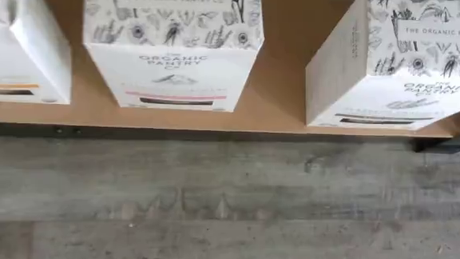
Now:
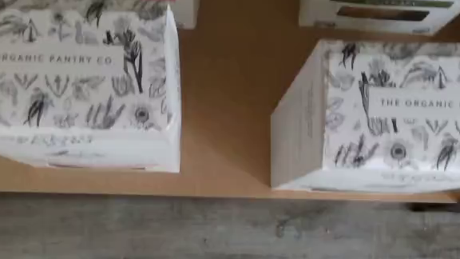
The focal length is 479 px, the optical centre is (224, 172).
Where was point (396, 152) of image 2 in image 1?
[416, 64]
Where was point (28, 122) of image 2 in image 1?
[166, 43]
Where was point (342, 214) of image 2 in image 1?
[358, 154]
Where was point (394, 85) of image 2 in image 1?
[414, 19]
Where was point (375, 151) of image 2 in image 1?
[402, 63]
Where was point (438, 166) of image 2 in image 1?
[444, 74]
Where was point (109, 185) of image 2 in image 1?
[177, 121]
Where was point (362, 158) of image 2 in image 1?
[394, 68]
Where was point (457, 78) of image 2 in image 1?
[457, 15]
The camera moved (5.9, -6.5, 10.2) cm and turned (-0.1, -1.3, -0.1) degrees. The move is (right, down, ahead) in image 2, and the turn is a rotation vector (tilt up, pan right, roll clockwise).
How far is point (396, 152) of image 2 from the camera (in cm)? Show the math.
Match in image 1: (416, 64)
Lens distortion: small
Corrected for the turn = (416, 64) rotated by (0.1, 1.3, 0.1) degrees = (429, 62)
Disparity in y = 62 - 152 = -90 px
Pixels from centre = 62 - 172 = -110 px
Depth = (focal length * move down - pixels from centre * move ahead) / disparity = (479 * (-6.5) - (-110) * 10.2) / (-90) = (-3113.5 - (-1122)) / (-90) = -1991.5 / (-90) = 22.1 cm
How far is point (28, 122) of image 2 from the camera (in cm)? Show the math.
Match in image 1: (166, 43)
Lens distortion: small
Corrected for the turn = (166, 43) rotated by (0.1, 1.3, 0.1) degrees = (177, 42)
Disparity in x = 177 - 28 = 149 px
Pixels from centre = 177 - 224 = -47 px
Depth = (focal length * move right - pixels from centre * move ahead) / disparity = (479 * 5.9 - (-47) * 10.2) / 149 = (2826.1 - (-479.4)) / 149 = 3305.5 / 149 = 22.2 cm
